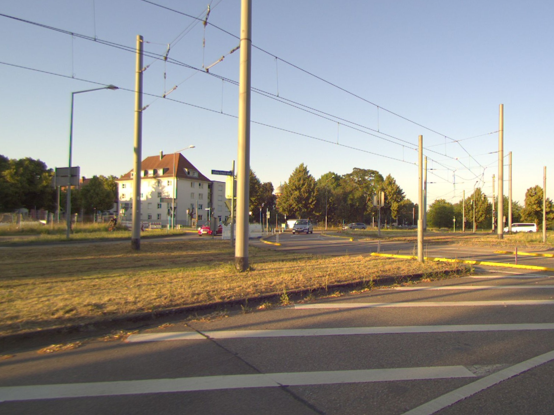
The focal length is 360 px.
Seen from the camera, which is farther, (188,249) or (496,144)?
(496,144)

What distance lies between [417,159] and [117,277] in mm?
8035

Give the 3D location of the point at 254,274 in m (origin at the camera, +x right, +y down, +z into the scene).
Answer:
(-0.45, 1.29, 7.35)

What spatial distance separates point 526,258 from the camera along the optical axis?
11.2m

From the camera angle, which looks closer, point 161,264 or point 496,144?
point 161,264

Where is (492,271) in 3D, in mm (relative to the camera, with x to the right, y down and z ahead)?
(5392, 1554, 8638)

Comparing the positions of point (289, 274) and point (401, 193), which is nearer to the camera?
point (289, 274)

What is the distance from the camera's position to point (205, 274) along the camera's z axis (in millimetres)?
7735

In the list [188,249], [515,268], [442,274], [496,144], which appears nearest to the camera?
[442,274]

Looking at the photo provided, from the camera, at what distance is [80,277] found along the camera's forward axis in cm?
815

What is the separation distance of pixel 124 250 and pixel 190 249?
94.8 inches

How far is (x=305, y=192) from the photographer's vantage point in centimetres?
6811

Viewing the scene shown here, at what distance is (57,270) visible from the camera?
9.48 m

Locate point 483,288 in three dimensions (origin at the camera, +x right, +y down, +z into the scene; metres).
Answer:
(4.06, 1.52, 6.78)

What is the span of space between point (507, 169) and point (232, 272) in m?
39.4

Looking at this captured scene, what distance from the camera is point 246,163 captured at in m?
8.98

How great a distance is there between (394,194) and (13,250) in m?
69.6

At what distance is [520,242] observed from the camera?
56.3ft

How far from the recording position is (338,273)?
7.38 meters

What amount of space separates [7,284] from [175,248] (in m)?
7.91

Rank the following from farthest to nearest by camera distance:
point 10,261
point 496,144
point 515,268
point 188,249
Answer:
point 496,144, point 188,249, point 10,261, point 515,268

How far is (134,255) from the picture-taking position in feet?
41.9

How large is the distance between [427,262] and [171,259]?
7.67 meters
